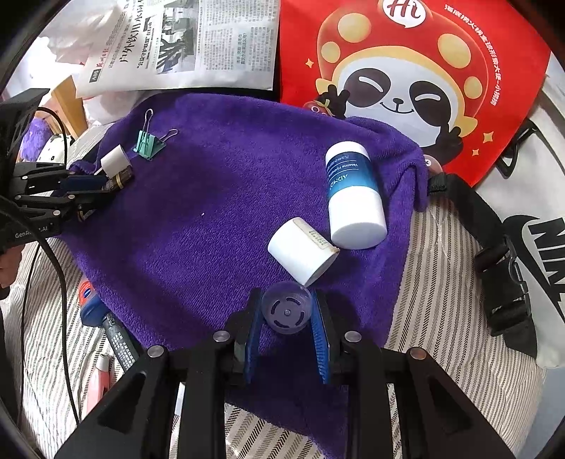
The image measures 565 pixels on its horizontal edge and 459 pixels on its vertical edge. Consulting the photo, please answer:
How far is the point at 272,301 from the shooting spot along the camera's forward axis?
0.405 ft

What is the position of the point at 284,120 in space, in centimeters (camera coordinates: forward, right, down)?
(18.0, -0.2, -11.0)

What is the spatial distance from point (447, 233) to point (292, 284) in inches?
5.88

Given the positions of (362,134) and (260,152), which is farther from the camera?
(260,152)

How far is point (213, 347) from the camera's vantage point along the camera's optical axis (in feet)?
0.22

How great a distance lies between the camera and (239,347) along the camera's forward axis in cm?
7.1

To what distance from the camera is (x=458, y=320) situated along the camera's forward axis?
0.12 m

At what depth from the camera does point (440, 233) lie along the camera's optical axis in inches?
6.22

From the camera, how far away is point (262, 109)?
0.595 feet

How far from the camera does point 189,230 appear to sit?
14.6cm

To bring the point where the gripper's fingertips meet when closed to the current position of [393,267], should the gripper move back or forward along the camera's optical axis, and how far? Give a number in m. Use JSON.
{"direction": "back", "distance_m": 0.023}

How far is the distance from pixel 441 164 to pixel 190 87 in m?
0.28

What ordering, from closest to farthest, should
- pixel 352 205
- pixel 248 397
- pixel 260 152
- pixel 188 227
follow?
pixel 248 397, pixel 352 205, pixel 188 227, pixel 260 152

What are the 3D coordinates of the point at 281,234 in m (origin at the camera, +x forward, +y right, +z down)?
(0.118, -0.003, -0.002)

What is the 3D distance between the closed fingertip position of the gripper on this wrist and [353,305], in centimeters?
4.0

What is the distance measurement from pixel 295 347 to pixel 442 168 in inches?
7.94

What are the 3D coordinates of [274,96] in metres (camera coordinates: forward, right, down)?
(0.187, -0.013, -0.147)

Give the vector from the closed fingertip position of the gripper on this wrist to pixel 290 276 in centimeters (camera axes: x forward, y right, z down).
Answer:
(0.3, 0.1, -1.4)

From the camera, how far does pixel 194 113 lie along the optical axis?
204mm

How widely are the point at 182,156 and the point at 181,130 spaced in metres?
0.05

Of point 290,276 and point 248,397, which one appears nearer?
point 248,397

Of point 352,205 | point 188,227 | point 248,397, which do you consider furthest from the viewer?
point 188,227

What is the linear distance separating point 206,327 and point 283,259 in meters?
0.06

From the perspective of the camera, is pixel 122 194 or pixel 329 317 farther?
pixel 122 194

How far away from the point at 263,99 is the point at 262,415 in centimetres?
25.9

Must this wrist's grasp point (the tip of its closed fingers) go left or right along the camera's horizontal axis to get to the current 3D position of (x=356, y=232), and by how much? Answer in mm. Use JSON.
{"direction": "right", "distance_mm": 38}

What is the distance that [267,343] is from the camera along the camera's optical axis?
11.3cm
